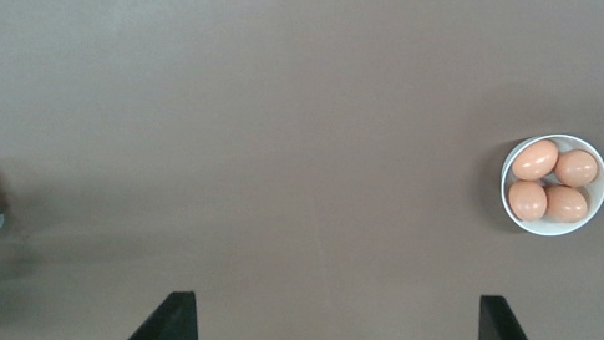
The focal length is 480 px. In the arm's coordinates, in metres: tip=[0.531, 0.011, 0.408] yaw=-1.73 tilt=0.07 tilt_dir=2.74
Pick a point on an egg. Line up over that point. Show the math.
Egg: pixel (536, 160)
Where the gripper would land: (367, 116)
Error right in the picture ≈ 0.185 m
Error up in the picture ≈ -0.044 m
Picture right, in the arm's axes = (cos(yaw), sin(yaw)) = (cos(-1.73), sin(-1.73)) = (-0.159, -0.987)
Picture up, in the arm's axes = (-sin(yaw), cos(yaw)) = (0.987, -0.159)
Move = error right × picture right + error up × picture up = 0.185 × (-0.159, -0.987) + (-0.044) × (0.987, -0.159) = (-0.073, -0.176) m
New position = tip + move = (0.531, 0.011) + (-0.073, -0.176) = (0.458, -0.165) m
Distance to move = √((-0.073)² + (-0.176)²) = 0.191 m
Lined up before moving (within 0.02 m)? 0.191 ≥ 0.02, so no
